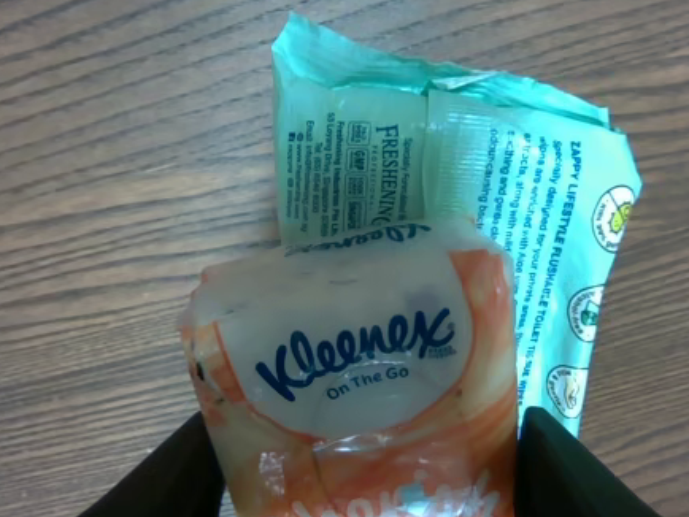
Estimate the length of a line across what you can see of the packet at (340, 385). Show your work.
Actual size ~ 4.9 cm
Opposite edges: (198, 391), (515, 378)
Size in the image = sqrt((515 - 198)**2 + (391 - 378)**2) = 317 px
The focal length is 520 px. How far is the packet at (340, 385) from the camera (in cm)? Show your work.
Distance from the camera = focal length * actual size / size in the image = 520 * 4.9 / 317 = 8.0 cm
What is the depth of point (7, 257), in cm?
20.4
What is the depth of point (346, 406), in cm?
7.8
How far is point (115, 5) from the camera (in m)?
0.187
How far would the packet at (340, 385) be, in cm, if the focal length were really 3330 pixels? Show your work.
Distance from the camera = focal length * actual size / size in the image = 3330 * 4.9 / 317 = 51.5 cm
